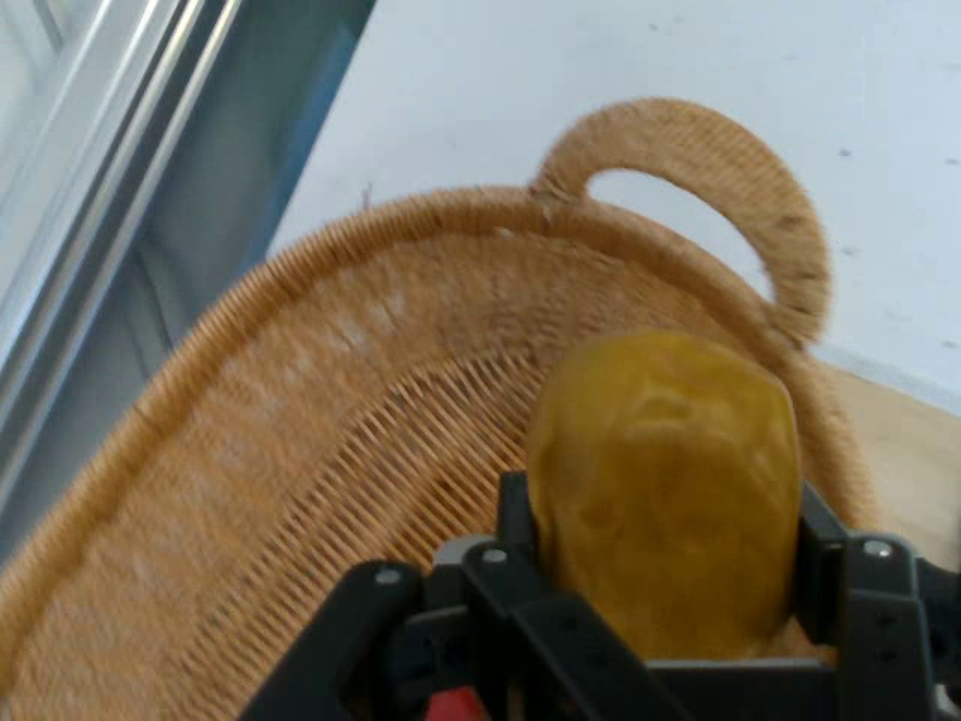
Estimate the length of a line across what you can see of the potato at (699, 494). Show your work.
Physical span ~ 4.5 cm
Endpoints: (529, 494), (799, 494)
Span in the image = 799 - 529 = 270 px
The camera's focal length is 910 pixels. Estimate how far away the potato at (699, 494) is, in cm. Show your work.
Depth = focal length * physical span / span in the image = 910 * 4.5 / 270 = 15.2 cm
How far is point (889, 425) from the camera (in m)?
0.353
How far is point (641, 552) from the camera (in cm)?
14.8
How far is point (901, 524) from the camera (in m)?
0.341
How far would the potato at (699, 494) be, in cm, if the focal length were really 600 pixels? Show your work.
Depth = focal length * physical span / span in the image = 600 * 4.5 / 270 = 10.0 cm
